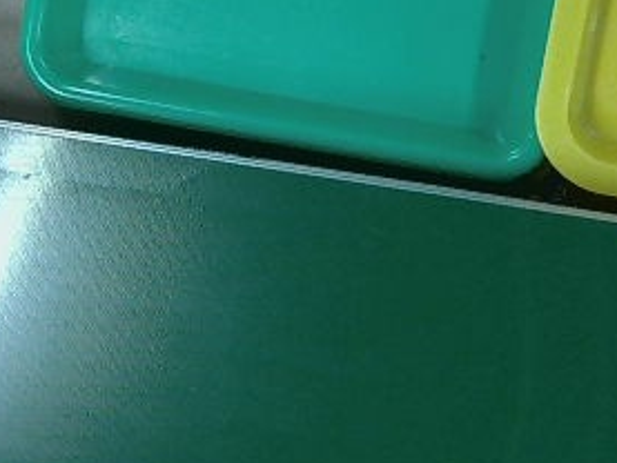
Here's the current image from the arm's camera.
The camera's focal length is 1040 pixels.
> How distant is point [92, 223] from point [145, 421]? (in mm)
88 mm
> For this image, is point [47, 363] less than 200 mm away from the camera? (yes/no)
no
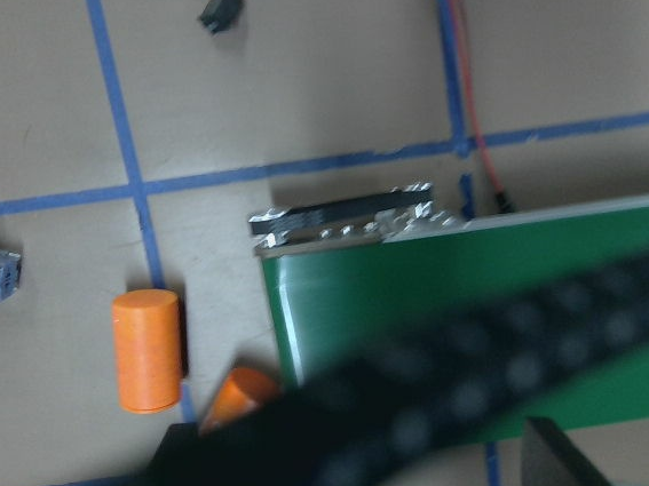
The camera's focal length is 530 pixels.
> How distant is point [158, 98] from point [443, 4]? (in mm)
212 mm
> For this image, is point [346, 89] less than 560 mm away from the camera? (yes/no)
yes
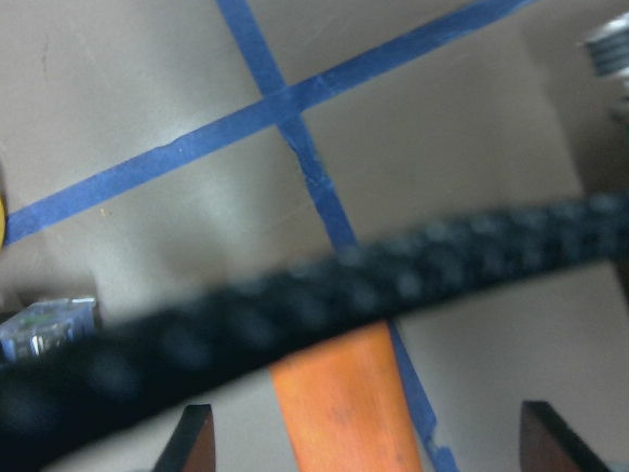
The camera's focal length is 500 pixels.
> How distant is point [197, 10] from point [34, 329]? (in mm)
125 mm
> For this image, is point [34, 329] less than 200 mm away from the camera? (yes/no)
yes
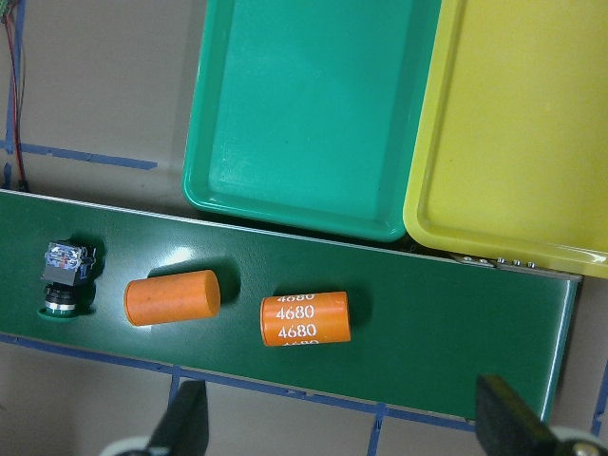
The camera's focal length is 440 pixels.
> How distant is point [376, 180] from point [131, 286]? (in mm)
275 mm
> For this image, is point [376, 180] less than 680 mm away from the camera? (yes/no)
yes
